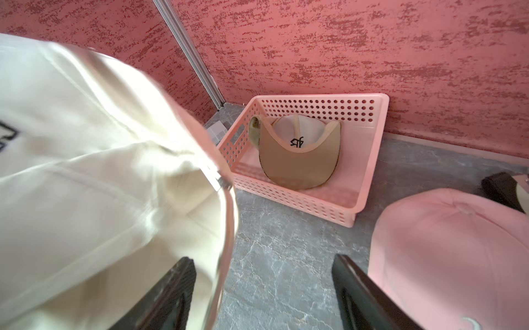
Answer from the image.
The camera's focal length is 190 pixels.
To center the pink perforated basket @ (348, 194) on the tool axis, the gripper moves 0.165 meters to the right and 0.124 meters down.
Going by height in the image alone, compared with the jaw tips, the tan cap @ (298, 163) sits higher.
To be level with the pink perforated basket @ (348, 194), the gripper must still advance 0.232 meters.
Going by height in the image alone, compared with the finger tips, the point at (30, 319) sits lower.
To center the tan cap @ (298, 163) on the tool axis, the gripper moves 0.079 meters to the right and 0.098 meters down.
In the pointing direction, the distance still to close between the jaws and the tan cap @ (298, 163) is 0.303 meters.
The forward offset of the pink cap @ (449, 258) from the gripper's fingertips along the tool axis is 0.063 meters.
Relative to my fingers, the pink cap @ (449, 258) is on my right.
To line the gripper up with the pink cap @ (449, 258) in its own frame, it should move 0.186 meters to the right and 0.075 meters down.
